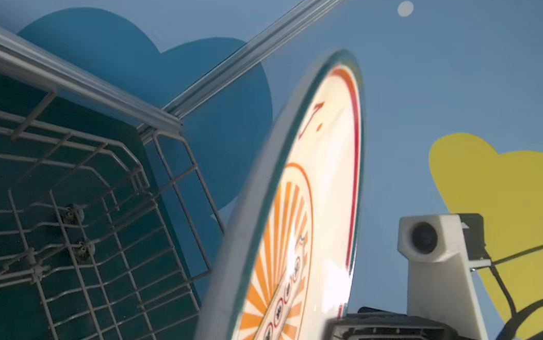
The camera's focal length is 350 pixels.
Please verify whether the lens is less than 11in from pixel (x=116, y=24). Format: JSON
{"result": false}
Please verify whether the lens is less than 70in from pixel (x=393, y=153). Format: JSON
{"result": true}
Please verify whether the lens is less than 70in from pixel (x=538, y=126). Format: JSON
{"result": true}
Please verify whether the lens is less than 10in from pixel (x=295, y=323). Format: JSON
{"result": true}
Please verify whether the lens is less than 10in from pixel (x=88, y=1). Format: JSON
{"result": false}
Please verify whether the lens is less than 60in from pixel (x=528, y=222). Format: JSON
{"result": true}
